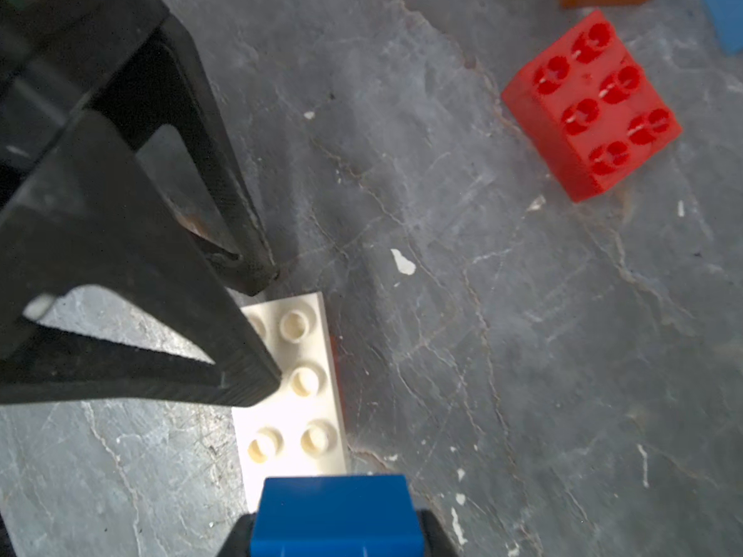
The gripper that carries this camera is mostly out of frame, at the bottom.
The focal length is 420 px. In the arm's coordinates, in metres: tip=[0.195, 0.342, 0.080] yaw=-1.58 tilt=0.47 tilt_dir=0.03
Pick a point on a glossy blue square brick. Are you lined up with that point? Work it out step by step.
Glossy blue square brick: at (334, 543)
Where the gripper would land: (337, 534)
Gap right in the picture ≈ 0.000 m
Gap up in the picture ≈ 0.008 m, ignoring height (the point only appears below the landing spot because of the viewpoint)
Picture right, in the arm's axes = (cos(yaw), sin(yaw)) = (cos(-1.58), sin(-1.58)) = (-0.009, -1.000)
Picture up, in the arm's axes = (-sin(yaw), cos(yaw)) = (1.000, -0.009)
Move = gap right · picture right + gap up · picture up = 0.000 · (-0.009, -1.000) + 0.008 · (1.000, -0.009) = (0.008, 0.000) m
Goal = tip + move = (0.195, 0.342) + (0.008, 0.000) = (0.203, 0.342) m
Length of the move = √(0.008² + 0.000²) = 0.008 m
Lined up (within 0.02 m)? 0.008 < 0.02, so yes
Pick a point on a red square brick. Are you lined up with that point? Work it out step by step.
Red square brick: at (590, 106)
Where the gripper would land: (337, 534)
Gap right in the picture ≈ 0.081 m
Gap up in the picture ≈ 0.110 m
Picture right, in the arm's axes = (cos(yaw), sin(yaw)) = (cos(-1.58), sin(-1.58)) = (-0.009, -1.000)
Picture up, in the arm's axes = (-sin(yaw), cos(yaw)) = (1.000, -0.009)
Move = gap right · picture right + gap up · picture up = 0.081 · (-0.009, -1.000) + 0.110 · (1.000, -0.009) = (0.109, -0.082) m
Goal = tip + move = (0.195, 0.342) + (0.109, -0.082) = (0.304, 0.260) m
Length of the move = √(0.109² + (-0.082)²) = 0.136 m
Lined up (within 0.02 m)? 0.136 ≥ 0.02, so no
